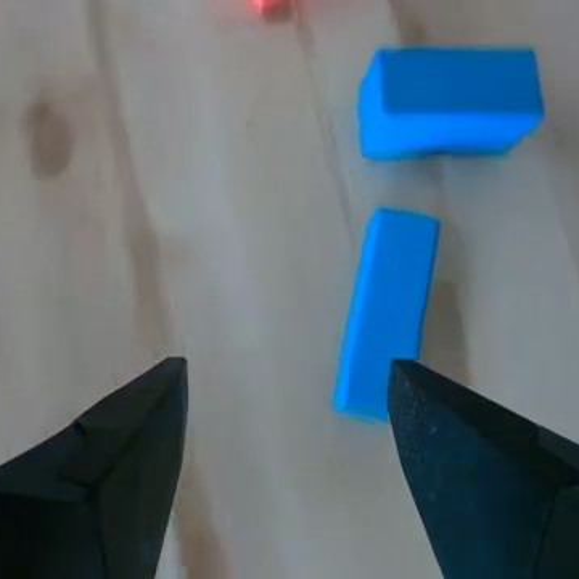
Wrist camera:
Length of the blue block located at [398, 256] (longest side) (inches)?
approximately 3.1 in
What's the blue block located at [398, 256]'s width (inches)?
approximately 1.0 in
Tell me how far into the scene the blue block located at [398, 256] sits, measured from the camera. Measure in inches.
approximately 7.5 in
